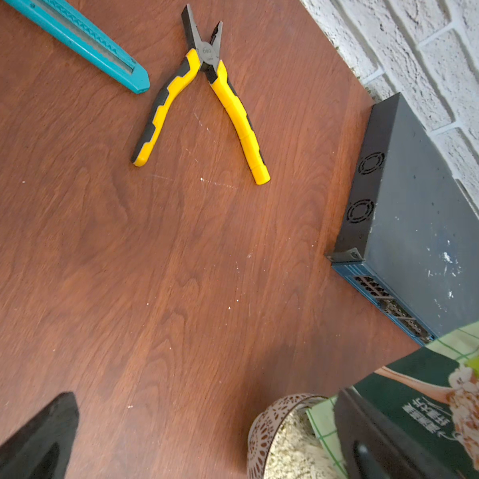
(1) If the yellow-black cutter at pixel (202, 58) should be pushed toward the teal cutter at pixel (108, 62), do the fingers go on its right or left side in the camera image?
Solution: right
(2) If the aim is to nudge the teal cutter at pixel (108, 62) so it ends up nearer the yellow-black cutter at pixel (202, 58), should the gripper contact the teal cutter at pixel (108, 62) on its left or right side from the camera's perspective?
Solution: left
